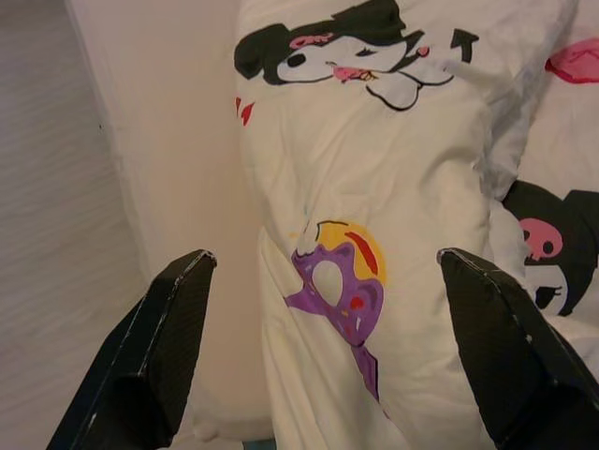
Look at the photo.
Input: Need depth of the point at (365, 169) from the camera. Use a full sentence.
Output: Seen from the camera, the point at (365, 169) lies at a depth of 25.3 centimeters.
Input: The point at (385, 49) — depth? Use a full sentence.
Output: The range from the camera to the point at (385, 49) is 37.3 centimeters.
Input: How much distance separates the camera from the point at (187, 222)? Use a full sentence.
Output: The camera is separated from the point at (187, 222) by 43.2 centimeters.
